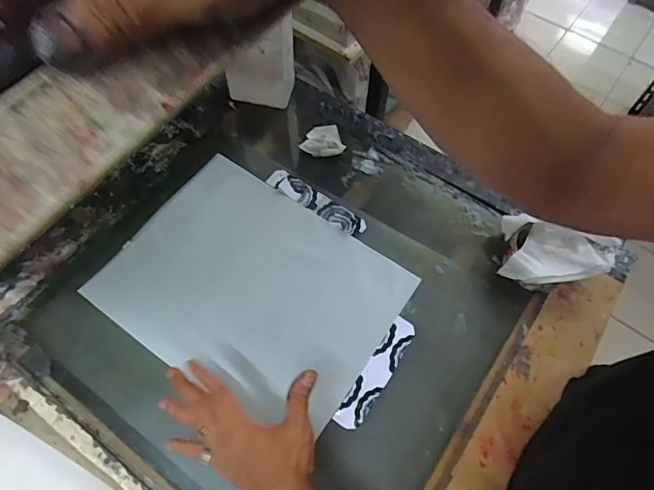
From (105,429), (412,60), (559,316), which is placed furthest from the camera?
(559,316)

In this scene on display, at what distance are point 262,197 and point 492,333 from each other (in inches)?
13.95

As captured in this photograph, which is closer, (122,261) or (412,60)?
(412,60)

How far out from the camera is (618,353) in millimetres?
528

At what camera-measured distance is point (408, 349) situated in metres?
0.544

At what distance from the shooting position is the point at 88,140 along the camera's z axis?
0.170 meters

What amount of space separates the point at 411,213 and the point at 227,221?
10.26 inches

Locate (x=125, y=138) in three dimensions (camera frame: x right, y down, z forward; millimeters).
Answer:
(-80, -42, 177)

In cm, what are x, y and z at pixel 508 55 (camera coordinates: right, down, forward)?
(10.0, -10.5, 24.6)

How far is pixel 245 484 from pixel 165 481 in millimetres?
141

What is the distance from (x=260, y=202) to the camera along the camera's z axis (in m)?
0.624

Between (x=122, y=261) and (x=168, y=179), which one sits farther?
(x=168, y=179)

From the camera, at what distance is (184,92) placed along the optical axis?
7.47 inches

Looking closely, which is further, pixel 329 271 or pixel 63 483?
pixel 329 271

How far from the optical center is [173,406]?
449 mm

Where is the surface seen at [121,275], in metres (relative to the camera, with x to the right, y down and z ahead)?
(-0.259, 0.039, 0.560)

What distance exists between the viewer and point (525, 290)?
1.899ft

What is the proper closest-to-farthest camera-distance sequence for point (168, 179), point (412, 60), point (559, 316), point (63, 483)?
point (412, 60) < point (63, 483) < point (559, 316) < point (168, 179)

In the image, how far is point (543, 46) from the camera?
212.1 cm

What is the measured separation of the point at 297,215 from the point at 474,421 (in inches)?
13.41

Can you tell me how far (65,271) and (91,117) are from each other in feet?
1.599

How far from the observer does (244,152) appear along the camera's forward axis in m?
0.710

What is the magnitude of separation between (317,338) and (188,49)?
1.359 ft
